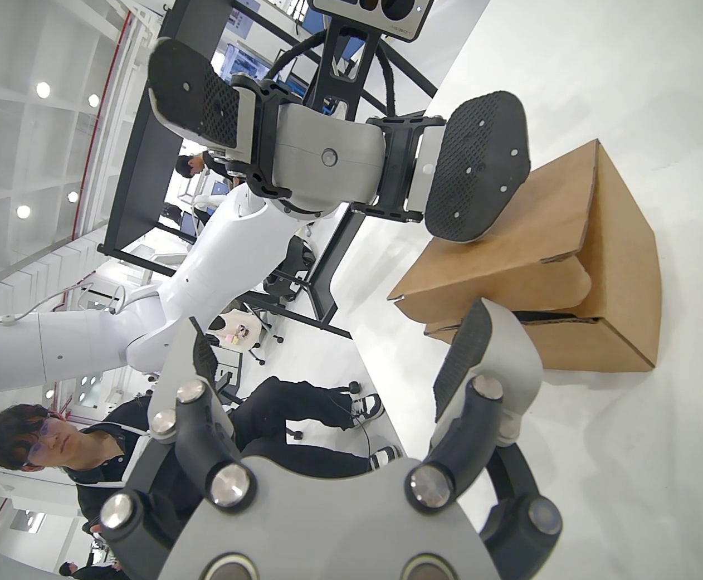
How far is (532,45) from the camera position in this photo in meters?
0.277

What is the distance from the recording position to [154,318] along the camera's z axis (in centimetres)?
33.6

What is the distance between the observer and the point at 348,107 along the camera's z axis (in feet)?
0.635

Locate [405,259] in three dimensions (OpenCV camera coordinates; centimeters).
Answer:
(6.4, -3.3, 33.7)

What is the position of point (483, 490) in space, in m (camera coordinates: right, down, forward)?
(0.086, 0.132, 0.175)

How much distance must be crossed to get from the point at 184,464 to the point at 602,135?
0.978 feet

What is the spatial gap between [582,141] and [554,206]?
166 mm

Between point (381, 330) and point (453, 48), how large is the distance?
211.4cm

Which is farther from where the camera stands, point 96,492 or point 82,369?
point 96,492

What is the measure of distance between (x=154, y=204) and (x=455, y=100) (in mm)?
880

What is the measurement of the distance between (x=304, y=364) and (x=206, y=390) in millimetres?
1715

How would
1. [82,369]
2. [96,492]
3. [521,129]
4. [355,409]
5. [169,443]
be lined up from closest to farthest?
[169,443]
[521,129]
[82,369]
[96,492]
[355,409]

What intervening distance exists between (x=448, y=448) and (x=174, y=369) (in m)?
0.085

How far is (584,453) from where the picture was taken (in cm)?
14.0

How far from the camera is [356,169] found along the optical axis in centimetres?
14.4

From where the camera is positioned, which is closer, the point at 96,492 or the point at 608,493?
the point at 608,493

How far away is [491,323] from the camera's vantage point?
86 mm

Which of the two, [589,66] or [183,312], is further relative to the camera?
[183,312]

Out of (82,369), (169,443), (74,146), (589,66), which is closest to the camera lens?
(169,443)

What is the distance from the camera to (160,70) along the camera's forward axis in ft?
0.208

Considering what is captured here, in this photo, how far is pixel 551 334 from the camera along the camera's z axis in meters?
0.116

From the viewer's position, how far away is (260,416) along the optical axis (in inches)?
33.54

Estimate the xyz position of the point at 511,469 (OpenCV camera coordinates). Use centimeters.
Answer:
(4.3, 4.9, 7.3)
